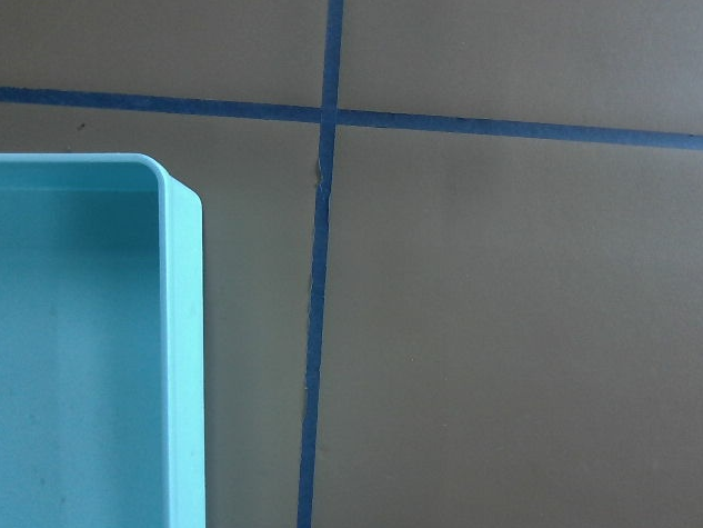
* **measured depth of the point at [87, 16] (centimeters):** 33.4
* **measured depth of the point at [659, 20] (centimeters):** 34.7
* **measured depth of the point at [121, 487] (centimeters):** 35.2
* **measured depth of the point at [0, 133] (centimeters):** 33.6
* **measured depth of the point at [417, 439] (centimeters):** 36.1
